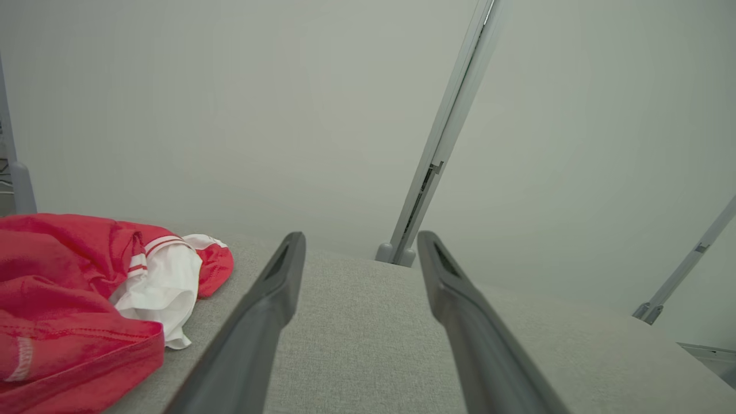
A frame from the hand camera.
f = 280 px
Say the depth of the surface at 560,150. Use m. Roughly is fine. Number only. 0.72
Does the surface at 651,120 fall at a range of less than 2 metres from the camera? yep
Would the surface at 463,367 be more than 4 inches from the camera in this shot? nope
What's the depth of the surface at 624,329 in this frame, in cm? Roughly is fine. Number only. 49
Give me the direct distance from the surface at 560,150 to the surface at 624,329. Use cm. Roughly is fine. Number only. 44
